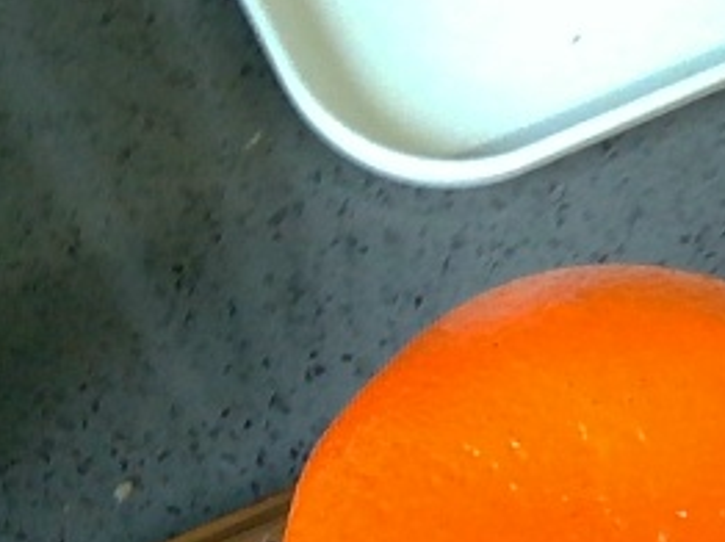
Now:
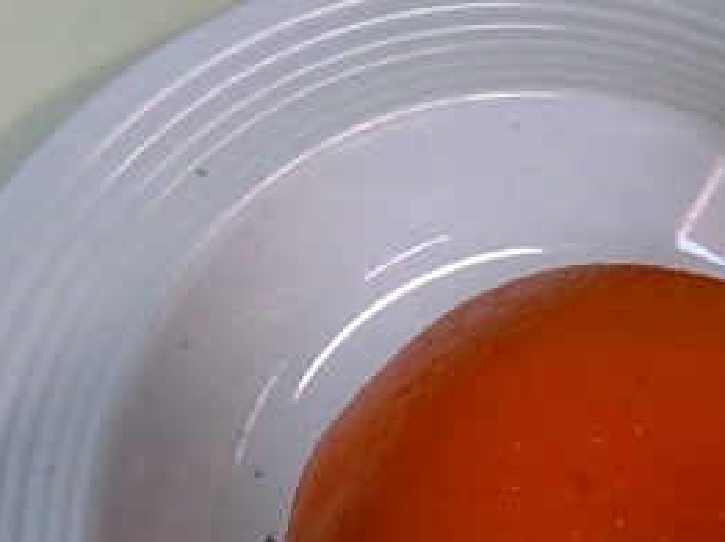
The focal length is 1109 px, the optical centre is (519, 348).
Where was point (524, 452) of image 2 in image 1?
moved
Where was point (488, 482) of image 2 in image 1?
moved
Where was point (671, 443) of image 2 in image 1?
moved
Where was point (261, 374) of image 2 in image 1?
out of view
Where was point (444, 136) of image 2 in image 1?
out of view
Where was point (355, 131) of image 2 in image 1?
out of view
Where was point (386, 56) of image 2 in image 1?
out of view
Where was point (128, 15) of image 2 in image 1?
out of view
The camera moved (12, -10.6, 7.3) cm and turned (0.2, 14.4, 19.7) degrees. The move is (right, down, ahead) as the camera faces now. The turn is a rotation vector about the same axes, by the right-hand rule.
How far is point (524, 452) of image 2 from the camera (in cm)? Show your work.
Match in image 1: it moved, so can't triangulate
Depth ≈ 8.6 cm
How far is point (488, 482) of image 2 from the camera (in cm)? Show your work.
Match in image 1: it moved, so can't triangulate
Depth ≈ 8.5 cm
